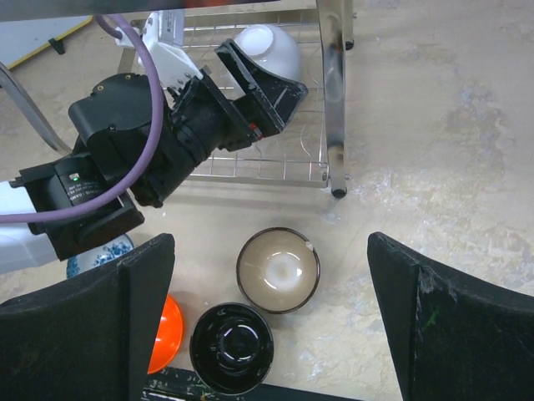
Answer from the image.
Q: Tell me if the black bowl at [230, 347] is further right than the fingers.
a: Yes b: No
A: b
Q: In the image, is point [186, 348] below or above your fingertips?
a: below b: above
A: a
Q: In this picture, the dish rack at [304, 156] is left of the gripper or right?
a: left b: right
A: b
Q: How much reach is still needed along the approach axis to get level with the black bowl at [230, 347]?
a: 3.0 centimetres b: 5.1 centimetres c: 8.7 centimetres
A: b
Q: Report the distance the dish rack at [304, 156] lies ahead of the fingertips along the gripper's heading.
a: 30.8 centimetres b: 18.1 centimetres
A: a
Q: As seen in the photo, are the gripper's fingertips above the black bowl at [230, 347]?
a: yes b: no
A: a
